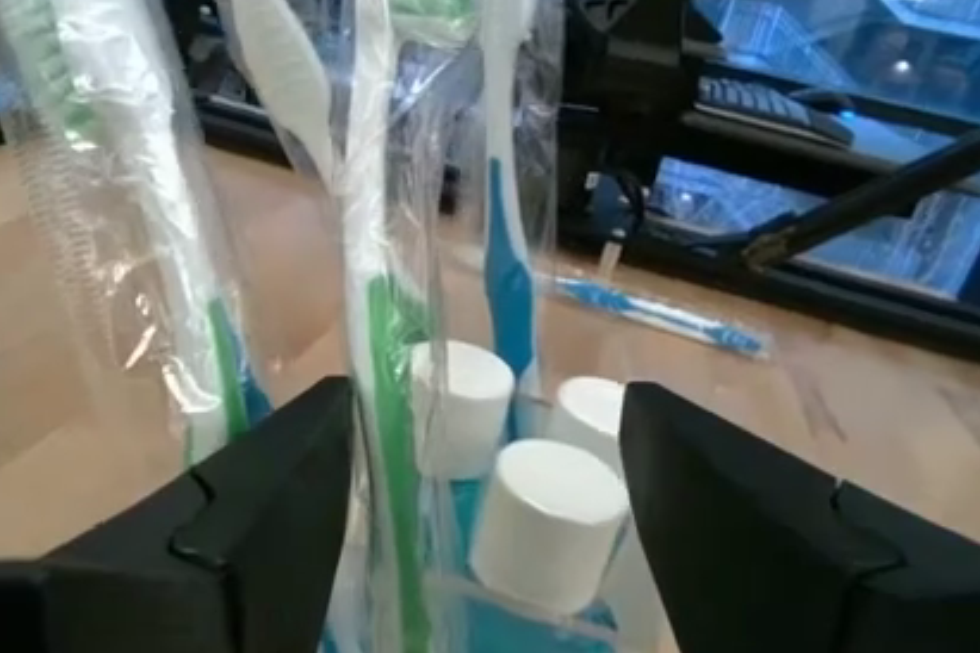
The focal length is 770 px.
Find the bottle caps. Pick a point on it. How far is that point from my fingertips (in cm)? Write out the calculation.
Where the fingertips would meet: pixel (486, 411), depth ≈ 11.0 cm
Bottle caps: pixel (547, 508), depth ≈ 12.3 cm
Forward = object depth - fingertip depth = 12.3 - 11.0 = 1.3 cm
Right of the fingertips ≈ 1.1 cm
Down from the fingertips ≈ 1.8 cm
Straight-line distance = √(forward² + right² + down²) = √(1.3² + 1.1² + 1.8²) = 2.5 cm
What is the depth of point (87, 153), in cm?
9.8
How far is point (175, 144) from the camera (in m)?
0.099
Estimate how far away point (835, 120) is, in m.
1.047
